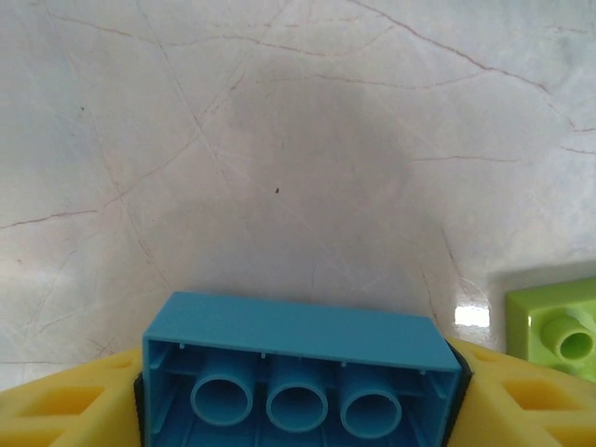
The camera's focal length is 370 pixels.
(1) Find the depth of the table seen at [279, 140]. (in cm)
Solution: It's 8.3cm away.
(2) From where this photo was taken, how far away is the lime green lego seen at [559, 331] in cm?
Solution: I'd say 8.3cm.
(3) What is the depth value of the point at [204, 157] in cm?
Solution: Estimated at 8.4cm.
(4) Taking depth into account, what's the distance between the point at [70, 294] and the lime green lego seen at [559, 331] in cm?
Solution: Around 12.0cm.
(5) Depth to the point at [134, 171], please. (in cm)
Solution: The depth is 8.5cm.
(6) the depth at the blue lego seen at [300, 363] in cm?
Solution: That's 7.5cm.
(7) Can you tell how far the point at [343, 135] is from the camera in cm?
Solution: The camera is 8.3cm from the point at [343, 135].
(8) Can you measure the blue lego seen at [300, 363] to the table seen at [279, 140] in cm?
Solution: Roughly 4.9cm in a straight line.
